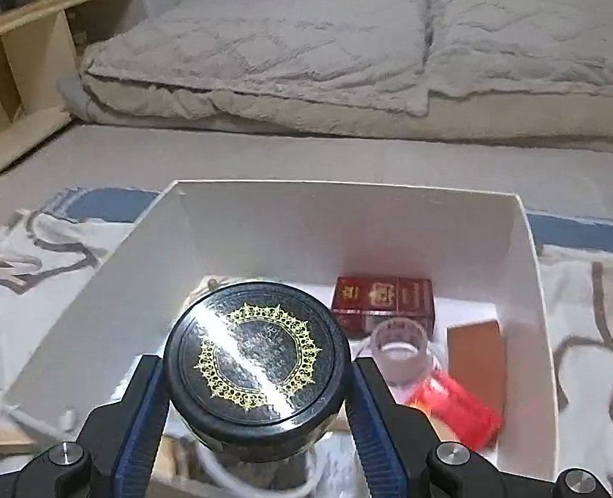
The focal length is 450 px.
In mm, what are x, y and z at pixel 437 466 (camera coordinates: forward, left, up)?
(74, -25, -40)

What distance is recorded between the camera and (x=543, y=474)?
16.7cm

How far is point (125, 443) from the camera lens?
78 millimetres

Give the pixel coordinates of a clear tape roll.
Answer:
(399, 346)

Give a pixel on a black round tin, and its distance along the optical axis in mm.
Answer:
(256, 360), 108 mm

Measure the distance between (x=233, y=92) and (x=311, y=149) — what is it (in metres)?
0.192

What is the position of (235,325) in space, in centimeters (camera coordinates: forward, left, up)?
(11.4, 1.8, -2.0)

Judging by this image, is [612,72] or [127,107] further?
[127,107]

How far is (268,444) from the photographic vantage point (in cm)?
9.6

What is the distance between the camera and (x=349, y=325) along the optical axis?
0.370 metres

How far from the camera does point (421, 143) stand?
0.707 metres

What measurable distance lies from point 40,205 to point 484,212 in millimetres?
635

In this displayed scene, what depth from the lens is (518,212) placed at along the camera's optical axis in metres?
0.322

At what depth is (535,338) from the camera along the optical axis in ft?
0.786

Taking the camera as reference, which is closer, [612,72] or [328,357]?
[328,357]

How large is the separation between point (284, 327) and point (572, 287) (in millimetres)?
366

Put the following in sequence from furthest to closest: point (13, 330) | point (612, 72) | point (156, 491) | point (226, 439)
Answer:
point (612, 72) > point (13, 330) > point (156, 491) > point (226, 439)

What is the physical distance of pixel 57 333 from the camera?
0.267 meters

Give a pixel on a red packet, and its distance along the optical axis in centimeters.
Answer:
(384, 298), 37.5 centimeters

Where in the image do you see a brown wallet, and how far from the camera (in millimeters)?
[475, 360], 321 millimeters

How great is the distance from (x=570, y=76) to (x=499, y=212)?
1.648ft
